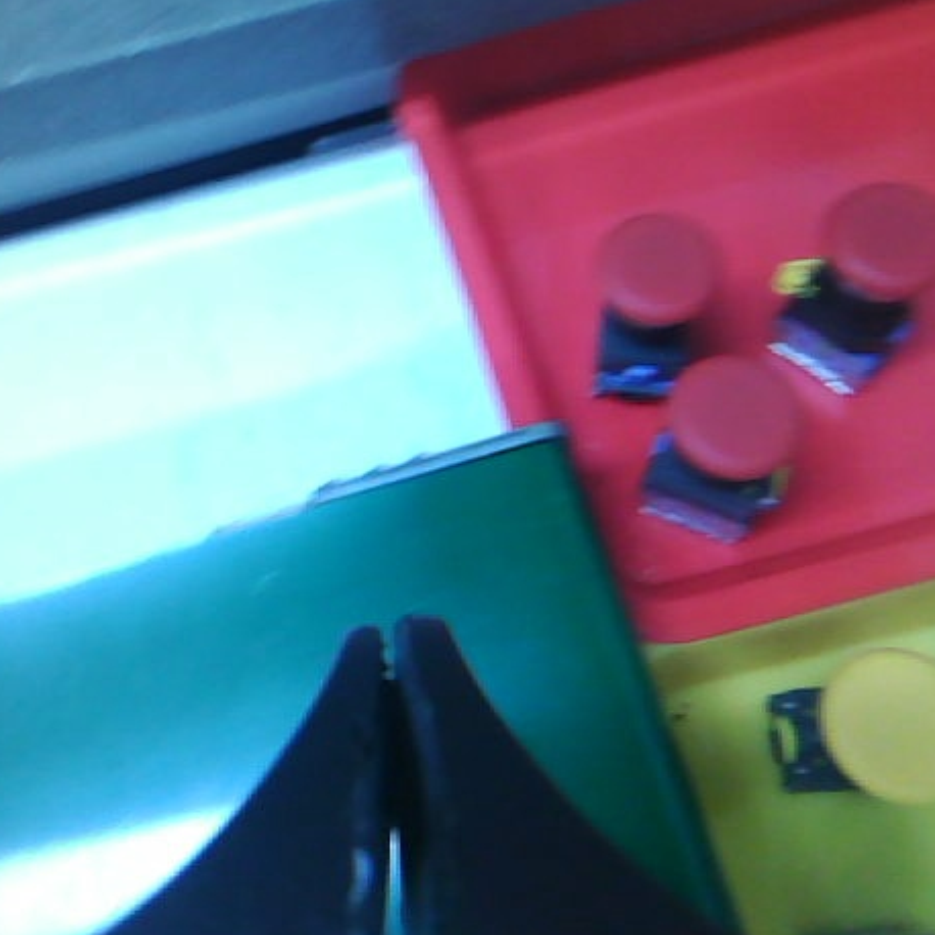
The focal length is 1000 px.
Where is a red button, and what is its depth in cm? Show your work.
Position in the image: (733, 419)
Edges: (670, 418), (797, 418)
Apparent size = 797 - 670 = 127 px
Physical size ≈ 3.4 cm
Depth = focal length * physical size / apparent size = 1000 * 3.4 / 127 = 26.8 cm
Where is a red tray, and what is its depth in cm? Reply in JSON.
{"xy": [919, 480], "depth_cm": 35.1}
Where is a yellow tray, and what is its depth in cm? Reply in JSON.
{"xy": [825, 860], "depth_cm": 31.4}
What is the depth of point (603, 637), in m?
0.278
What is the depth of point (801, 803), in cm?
32.1
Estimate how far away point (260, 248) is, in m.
0.417
